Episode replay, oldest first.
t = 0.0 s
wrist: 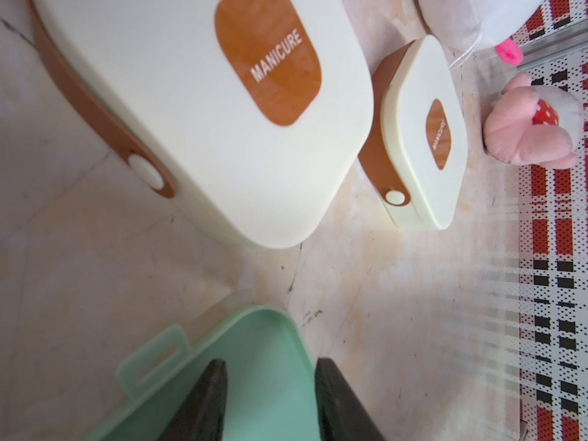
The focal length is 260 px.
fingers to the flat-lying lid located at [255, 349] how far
About 14 mm.
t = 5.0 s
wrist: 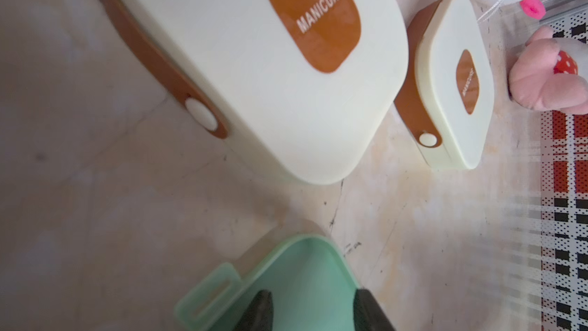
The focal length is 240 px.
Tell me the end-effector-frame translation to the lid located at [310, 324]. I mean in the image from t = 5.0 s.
Roughly 0 mm left, 21 mm down and 5 mm forward.
